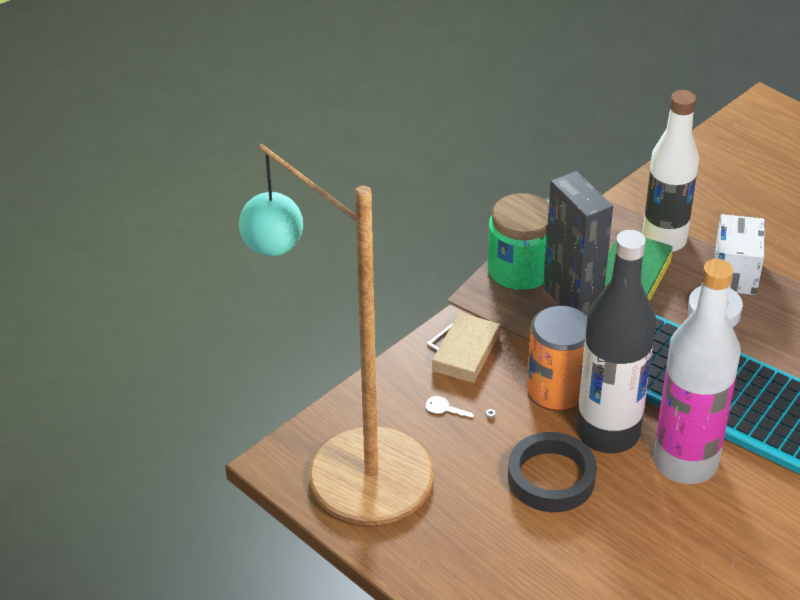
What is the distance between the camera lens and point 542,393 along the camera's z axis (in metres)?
1.962

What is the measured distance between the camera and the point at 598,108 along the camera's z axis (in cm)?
366.5

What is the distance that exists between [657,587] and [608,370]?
24.3 centimetres

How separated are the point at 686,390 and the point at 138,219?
1.839m

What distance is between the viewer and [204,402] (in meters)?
3.023

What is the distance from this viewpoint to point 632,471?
1906mm

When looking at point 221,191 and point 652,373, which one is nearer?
point 652,373

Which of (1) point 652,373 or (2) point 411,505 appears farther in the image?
(1) point 652,373

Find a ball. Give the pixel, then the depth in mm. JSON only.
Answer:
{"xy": [271, 224], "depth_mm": 1684}

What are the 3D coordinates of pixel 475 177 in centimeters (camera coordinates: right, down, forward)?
(16.0, -26.0, 349.2)

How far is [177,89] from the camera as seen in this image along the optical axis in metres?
3.729

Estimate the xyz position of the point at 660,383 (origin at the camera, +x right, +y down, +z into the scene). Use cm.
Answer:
(31.4, 10.1, 198.1)

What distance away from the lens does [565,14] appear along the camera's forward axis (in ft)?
12.915

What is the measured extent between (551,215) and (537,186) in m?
1.440

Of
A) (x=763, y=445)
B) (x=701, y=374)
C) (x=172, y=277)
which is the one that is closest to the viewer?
(x=701, y=374)

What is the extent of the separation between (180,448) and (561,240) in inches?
44.63

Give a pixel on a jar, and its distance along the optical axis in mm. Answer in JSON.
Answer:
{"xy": [518, 241], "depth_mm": 2069}

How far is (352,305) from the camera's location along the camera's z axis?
320.8 cm

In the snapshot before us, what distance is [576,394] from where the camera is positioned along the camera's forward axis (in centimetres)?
196.1
